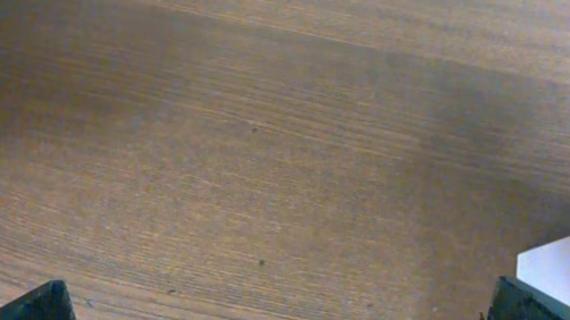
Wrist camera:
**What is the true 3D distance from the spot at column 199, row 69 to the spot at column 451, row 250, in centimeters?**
It comes to 25.9 centimeters.

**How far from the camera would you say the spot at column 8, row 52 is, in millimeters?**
Looks like 392 millimeters.

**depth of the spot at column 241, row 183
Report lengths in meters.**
The camera is 0.342 meters from the spot at column 241, row 183.

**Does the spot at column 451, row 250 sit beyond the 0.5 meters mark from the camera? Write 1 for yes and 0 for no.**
0

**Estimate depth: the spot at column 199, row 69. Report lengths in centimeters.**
The depth is 38.5 centimeters.

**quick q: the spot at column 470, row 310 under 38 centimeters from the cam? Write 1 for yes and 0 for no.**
1

